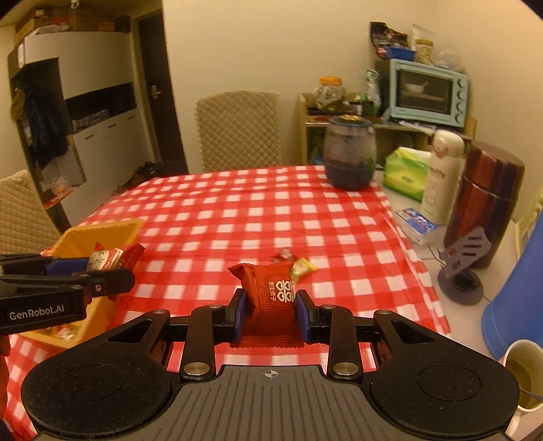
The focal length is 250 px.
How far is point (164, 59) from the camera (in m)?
2.449
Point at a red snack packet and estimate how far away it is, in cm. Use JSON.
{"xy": [270, 320], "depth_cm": 12.7}
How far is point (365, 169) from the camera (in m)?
0.545
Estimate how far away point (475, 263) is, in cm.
33.2
